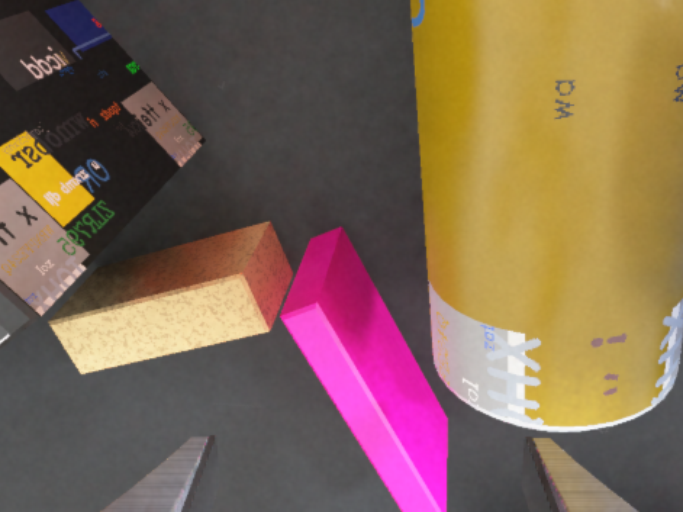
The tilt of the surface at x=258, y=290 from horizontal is 89°.
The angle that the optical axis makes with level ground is 60°.
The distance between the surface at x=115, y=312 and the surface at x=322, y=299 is 5.2 centimeters.
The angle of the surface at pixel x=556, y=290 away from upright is 85°.
